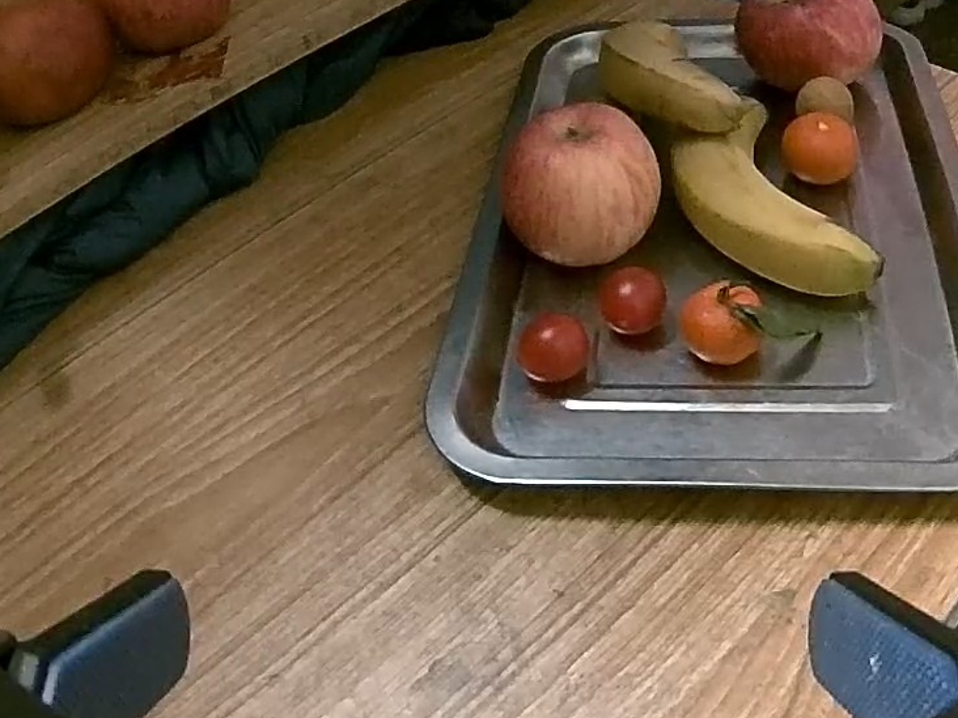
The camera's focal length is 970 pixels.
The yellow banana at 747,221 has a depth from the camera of 35.1 cm.
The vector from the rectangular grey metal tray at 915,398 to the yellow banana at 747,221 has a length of 9.1 cm.
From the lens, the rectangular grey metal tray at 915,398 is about 31.2 cm away.
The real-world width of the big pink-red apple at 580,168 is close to 6.1 cm.
